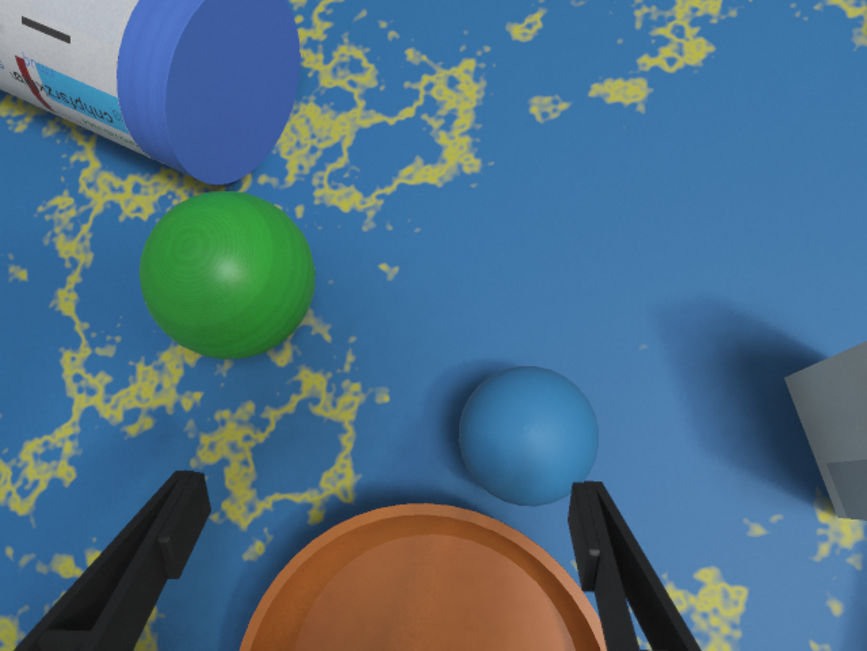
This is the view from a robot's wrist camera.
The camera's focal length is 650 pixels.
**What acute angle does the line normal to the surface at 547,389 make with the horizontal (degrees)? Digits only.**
51

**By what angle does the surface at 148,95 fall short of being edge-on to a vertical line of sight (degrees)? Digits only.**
48

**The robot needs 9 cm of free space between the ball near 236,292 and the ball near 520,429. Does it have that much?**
nope

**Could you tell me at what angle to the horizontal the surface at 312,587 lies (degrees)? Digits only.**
56

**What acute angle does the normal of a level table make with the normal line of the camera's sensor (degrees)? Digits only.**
16

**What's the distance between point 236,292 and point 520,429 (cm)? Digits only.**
7

